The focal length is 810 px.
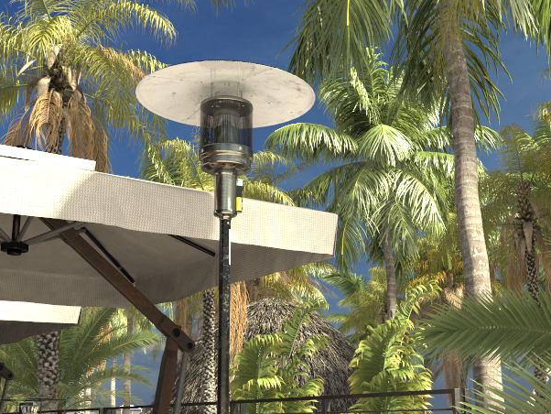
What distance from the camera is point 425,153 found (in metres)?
28.6

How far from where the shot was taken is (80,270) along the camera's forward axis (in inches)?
223

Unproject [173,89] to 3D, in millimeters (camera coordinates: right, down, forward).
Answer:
(-397, -460, 3230)

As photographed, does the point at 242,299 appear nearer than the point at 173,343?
No

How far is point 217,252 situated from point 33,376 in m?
15.6

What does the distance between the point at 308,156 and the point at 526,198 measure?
11260mm

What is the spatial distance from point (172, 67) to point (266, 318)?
20310mm

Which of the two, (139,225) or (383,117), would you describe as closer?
(139,225)

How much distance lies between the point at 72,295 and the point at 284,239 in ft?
7.85

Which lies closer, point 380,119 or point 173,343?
point 173,343

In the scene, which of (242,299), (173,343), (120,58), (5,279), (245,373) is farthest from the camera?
(242,299)

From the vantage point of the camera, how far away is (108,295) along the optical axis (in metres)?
5.82

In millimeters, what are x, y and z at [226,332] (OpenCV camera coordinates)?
(-178, 459, 2999)

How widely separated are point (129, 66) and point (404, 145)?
11.8 meters

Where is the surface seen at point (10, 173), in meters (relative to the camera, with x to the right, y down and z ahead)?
(-1.00, -0.13, 3.17)

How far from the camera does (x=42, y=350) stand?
17405 mm

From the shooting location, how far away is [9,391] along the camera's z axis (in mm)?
18133

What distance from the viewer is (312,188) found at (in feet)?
95.8

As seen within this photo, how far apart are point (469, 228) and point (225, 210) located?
8.72m

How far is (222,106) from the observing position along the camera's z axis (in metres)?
3.13

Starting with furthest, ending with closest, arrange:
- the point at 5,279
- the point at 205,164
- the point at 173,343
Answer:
the point at 5,279 → the point at 173,343 → the point at 205,164

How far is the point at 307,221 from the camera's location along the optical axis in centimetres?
391

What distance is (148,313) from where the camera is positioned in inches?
183
